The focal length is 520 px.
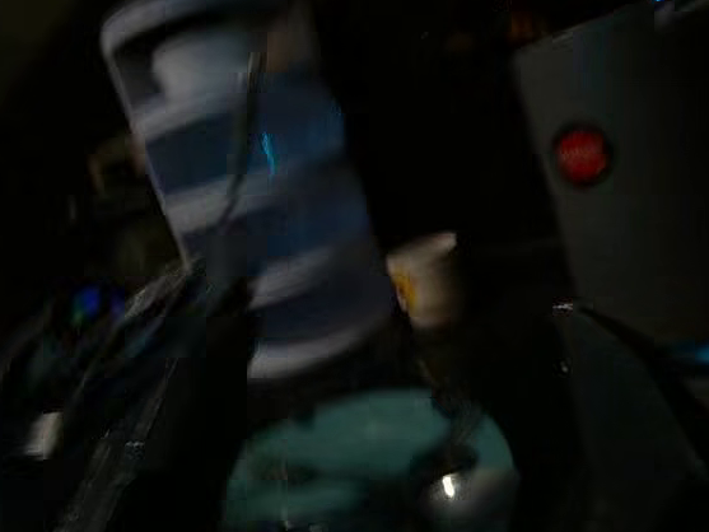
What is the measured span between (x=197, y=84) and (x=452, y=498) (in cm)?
50.1

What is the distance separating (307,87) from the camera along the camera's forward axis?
605 millimetres

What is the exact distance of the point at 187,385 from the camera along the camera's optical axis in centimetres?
8.1

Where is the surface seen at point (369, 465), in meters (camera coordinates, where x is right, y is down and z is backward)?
(0.011, 0.138, -0.360)

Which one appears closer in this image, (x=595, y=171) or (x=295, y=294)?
(x=595, y=171)

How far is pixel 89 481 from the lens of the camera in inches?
2.65

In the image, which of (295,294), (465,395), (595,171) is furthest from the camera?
(295,294)

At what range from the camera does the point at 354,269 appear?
59.4 centimetres

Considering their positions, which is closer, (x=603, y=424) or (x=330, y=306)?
(x=603, y=424)

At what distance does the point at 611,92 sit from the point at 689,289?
6.04 inches

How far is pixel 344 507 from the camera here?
0.32 meters

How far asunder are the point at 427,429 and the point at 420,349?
0.18 m

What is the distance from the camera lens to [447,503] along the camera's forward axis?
0.29m

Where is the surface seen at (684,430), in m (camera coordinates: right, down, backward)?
(0.046, 0.023, -0.070)

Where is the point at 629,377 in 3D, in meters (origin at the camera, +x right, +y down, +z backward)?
(0.044, 0.018, -0.082)

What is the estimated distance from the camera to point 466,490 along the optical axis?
291mm

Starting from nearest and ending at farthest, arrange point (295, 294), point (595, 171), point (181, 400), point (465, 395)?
point (181, 400) → point (595, 171) → point (465, 395) → point (295, 294)

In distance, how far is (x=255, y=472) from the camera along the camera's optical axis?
390 mm

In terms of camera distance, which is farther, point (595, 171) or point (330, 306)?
point (330, 306)

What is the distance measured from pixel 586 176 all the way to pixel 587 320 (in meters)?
0.30

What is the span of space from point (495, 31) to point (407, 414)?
38.3 centimetres

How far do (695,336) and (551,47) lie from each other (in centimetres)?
23.6

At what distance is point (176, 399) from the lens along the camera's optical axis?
7.8 cm
